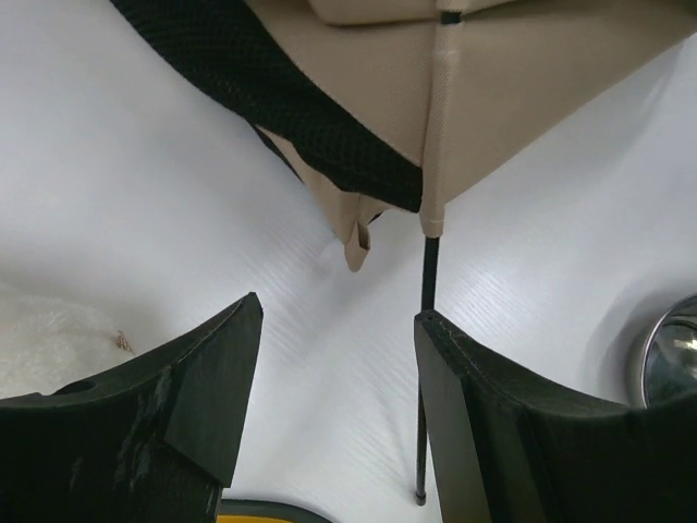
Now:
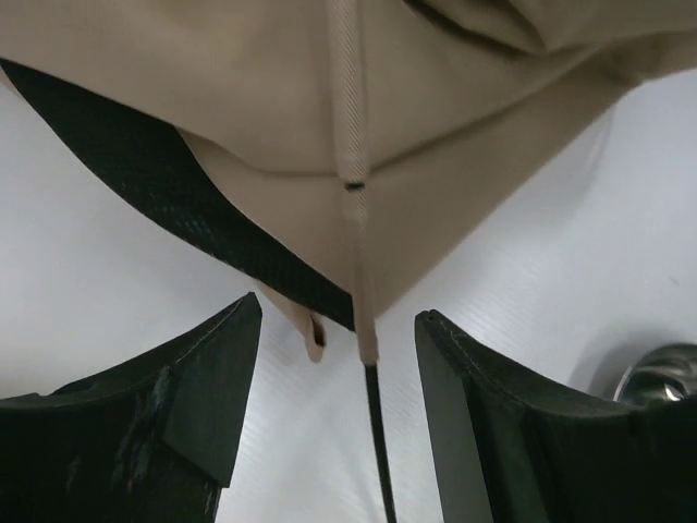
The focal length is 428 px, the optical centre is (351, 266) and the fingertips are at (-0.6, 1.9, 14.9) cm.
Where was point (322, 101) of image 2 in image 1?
out of view
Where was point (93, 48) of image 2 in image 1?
out of view
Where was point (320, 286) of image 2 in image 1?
[387, 161]
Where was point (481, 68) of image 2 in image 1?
out of view
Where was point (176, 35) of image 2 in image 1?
out of view
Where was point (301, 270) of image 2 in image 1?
[369, 145]
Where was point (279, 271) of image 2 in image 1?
[342, 146]
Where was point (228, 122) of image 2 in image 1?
out of view
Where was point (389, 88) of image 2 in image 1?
out of view
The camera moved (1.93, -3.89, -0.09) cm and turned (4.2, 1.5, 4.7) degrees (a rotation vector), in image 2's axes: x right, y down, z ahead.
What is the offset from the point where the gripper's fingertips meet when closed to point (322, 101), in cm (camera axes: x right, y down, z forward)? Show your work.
In image 1: out of view, so can't triangulate
Estimated depth ≈ 13.1 cm
Right of the camera = (x − centre x) × depth ÷ focal length = (322 − 351) × 13.1 ÷ 428 = -0.9 cm
Down from the camera = (y − centre y) × depth ÷ focal length = (101 − 266) × 13.1 ÷ 428 = -5.1 cm
Offset = (right, down, depth) − fingertips = (-0.9, -5.1, 13.1) − (-0.6, 1.9, 14.9) = (-0.3, -7.0, -1.8) cm
Between the fingers? no
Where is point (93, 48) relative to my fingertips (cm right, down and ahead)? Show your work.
In image 1: out of view, so can't triangulate
Estimated depth ≈ 14.4 cm
Right of the camera ≈ -8.8 cm
Down from the camera ≈ -7.5 cm
Offset = (right, down, depth) − fingertips = (-8.8, -7.5, 14.4) − (-0.6, 1.9, 14.9) = (-8.2, -9.4, -0.5) cm
Between the fingers? no
